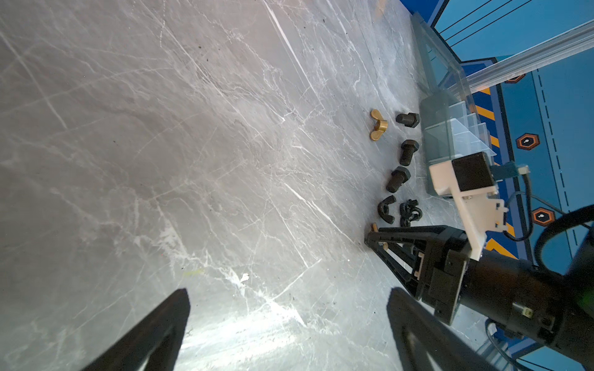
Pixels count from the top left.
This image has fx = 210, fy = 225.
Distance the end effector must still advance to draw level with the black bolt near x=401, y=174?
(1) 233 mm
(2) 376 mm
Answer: 1
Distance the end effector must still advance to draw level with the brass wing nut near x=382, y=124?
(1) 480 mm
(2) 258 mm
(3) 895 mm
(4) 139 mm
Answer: 2
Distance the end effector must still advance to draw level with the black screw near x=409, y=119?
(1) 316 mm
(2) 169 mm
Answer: 1
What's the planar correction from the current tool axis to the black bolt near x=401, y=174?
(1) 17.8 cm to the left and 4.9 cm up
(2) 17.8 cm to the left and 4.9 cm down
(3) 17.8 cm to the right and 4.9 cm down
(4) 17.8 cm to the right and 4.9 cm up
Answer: 3
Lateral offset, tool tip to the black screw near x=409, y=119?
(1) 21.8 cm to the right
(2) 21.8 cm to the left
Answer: 1
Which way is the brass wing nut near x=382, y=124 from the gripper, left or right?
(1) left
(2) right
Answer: 2
